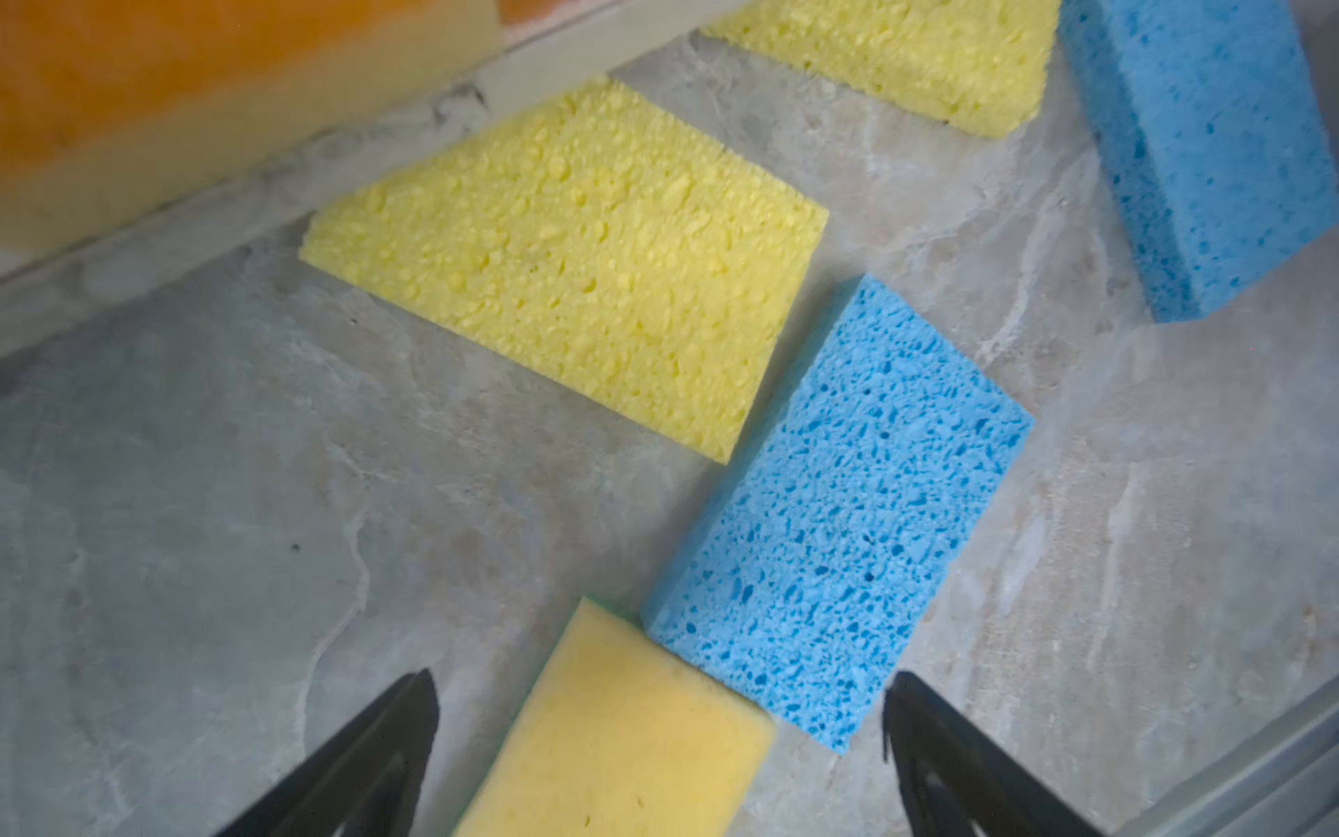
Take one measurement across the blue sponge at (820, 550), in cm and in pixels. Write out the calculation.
True size ≈ 12.2 cm
Opposite edges: (737, 690), (947, 341)
Size in the image = √((947 - 737)² + (690 - 341)²) = 407 px
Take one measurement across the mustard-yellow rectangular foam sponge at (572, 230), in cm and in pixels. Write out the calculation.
True size ≈ 7.4 cm
Opposite edges: (511, 358), (638, 96)
Size in the image = √((638 - 511)² + (358 - 96)²) = 291 px
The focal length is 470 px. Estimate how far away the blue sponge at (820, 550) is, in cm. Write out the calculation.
Distance from the camera = focal length × true size / size in the image = 470 × 12.2 / 407 = 14.1 cm
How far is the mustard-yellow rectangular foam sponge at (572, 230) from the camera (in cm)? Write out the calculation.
Distance from the camera = focal length × true size / size in the image = 470 × 7.4 / 291 = 12.0 cm
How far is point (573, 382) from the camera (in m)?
0.127
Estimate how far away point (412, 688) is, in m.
0.086
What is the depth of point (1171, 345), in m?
0.185
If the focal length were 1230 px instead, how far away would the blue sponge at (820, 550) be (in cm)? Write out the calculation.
Distance from the camera = focal length × true size / size in the image = 1230 × 12.2 / 407 = 36.9 cm
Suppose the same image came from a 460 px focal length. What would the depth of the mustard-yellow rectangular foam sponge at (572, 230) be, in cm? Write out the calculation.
Distance from the camera = focal length × true size / size in the image = 460 × 7.4 / 291 = 11.7 cm
